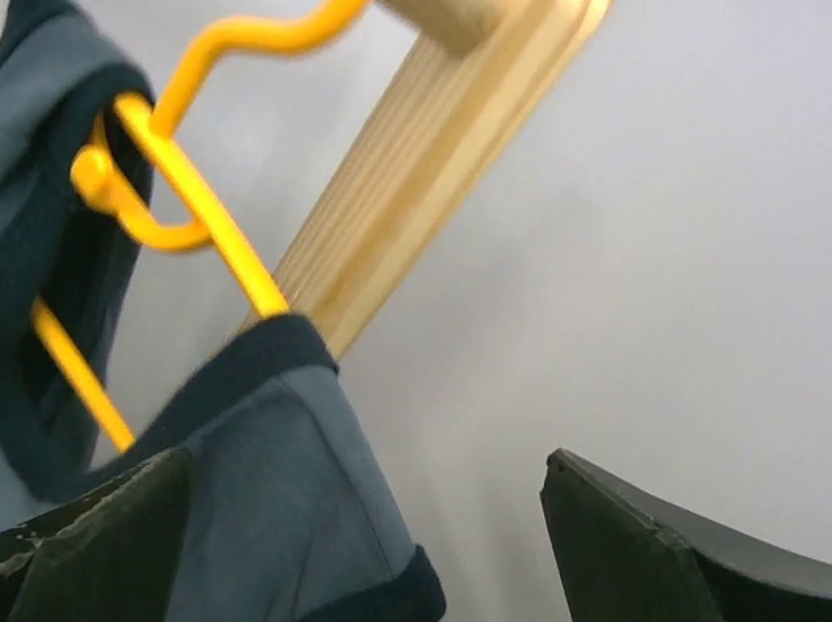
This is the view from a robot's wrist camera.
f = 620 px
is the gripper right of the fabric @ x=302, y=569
Yes
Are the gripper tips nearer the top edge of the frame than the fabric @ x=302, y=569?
Yes
